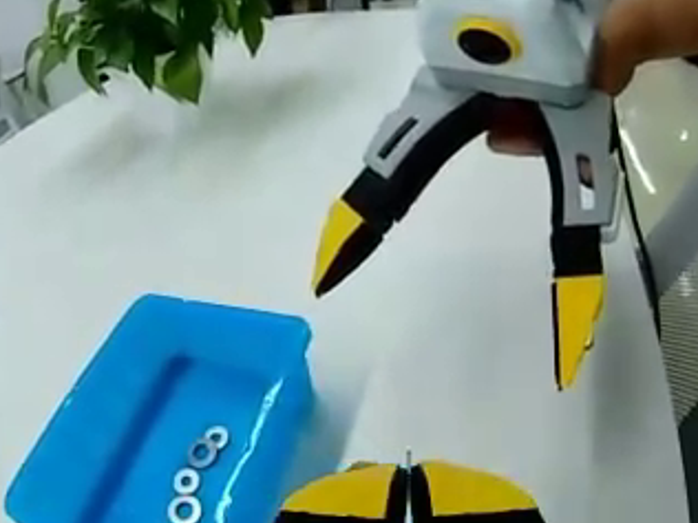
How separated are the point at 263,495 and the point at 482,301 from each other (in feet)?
0.654

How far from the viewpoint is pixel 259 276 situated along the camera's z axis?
1.209 ft

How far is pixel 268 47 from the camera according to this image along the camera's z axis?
1.141 meters

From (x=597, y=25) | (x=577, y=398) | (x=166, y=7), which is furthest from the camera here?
(x=166, y=7)

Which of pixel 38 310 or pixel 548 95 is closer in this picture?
pixel 548 95

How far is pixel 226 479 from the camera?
0.744 ft

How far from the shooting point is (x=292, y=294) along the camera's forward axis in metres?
0.348

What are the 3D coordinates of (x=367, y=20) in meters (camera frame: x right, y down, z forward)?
(0.044, -0.774, 1.363)

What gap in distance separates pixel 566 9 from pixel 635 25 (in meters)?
0.097

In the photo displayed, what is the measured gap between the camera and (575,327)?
174 mm

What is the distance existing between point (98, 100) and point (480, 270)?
1.002 meters

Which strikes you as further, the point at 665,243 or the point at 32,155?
the point at 32,155

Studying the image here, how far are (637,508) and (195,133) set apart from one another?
2.230ft

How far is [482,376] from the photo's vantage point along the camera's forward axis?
270 mm

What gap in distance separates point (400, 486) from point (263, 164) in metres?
0.475

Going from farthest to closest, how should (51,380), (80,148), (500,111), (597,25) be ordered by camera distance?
(80,148) > (51,380) > (500,111) > (597,25)

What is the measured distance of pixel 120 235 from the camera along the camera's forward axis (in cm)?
44.5

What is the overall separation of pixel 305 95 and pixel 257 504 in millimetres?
660

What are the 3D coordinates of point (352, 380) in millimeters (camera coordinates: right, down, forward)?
(1, 73, 280)

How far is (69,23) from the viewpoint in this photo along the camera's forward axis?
19.29 inches

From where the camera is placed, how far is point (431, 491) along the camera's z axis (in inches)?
3.66

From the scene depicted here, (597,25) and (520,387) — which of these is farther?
(520,387)

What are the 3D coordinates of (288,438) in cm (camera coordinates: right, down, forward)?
(-3.4, 9.3, 23.4)
